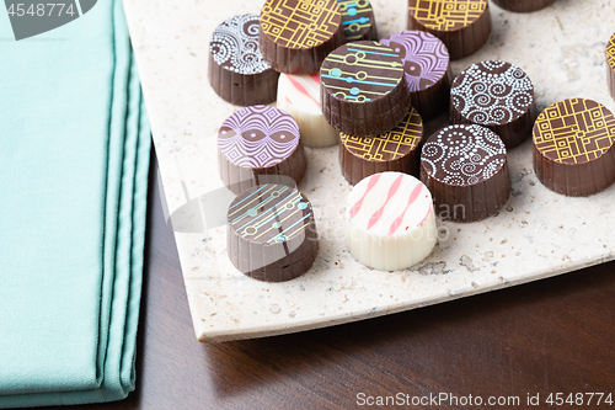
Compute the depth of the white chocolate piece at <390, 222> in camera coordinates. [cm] 35.6
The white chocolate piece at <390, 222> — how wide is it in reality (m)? 0.028
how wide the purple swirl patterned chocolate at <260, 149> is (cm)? 2.8
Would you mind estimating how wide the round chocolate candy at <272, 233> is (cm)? 2.8
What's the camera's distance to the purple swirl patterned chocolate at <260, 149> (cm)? 37.7
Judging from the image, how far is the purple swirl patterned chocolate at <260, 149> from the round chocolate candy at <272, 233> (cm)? 3.6
